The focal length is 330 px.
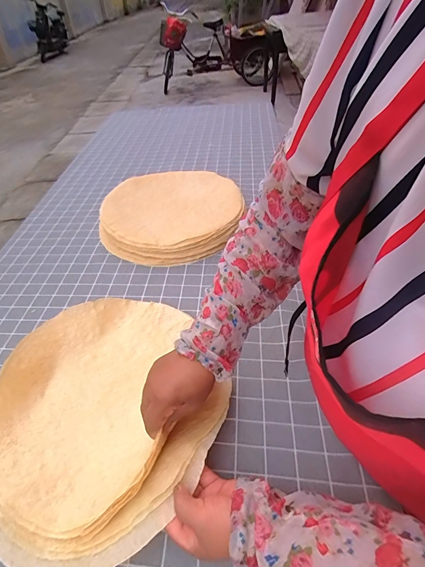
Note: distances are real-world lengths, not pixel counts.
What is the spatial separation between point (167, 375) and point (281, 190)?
9.86 inches

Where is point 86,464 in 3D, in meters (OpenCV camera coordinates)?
(-0.171, 0.243, 0.439)

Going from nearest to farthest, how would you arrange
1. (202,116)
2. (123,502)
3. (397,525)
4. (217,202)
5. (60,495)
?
(397,525), (123,502), (60,495), (217,202), (202,116)

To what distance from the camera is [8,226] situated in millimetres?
2262

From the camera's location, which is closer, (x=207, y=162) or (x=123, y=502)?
(x=123, y=502)

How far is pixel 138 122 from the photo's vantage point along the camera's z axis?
57.37 inches

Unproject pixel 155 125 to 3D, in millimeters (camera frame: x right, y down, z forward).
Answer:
(-257, -709, 1431)

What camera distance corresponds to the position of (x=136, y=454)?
1.416ft

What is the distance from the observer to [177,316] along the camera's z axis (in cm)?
61.0

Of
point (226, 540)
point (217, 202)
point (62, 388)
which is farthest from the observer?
point (217, 202)

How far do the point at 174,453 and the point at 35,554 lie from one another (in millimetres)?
194

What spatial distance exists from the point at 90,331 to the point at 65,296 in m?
0.149

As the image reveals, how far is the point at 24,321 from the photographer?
639 millimetres

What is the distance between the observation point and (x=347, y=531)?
288 mm

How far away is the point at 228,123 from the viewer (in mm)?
1384

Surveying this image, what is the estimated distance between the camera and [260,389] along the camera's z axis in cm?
52.5

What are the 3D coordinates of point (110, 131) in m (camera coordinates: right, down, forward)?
(-0.452, -0.669, 1.397)

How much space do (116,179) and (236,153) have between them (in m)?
0.442

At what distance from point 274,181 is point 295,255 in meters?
0.098

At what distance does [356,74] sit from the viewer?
24.2cm

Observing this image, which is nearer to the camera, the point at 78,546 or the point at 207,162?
the point at 78,546

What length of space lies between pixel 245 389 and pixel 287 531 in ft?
0.737

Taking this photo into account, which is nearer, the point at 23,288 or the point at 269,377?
the point at 269,377
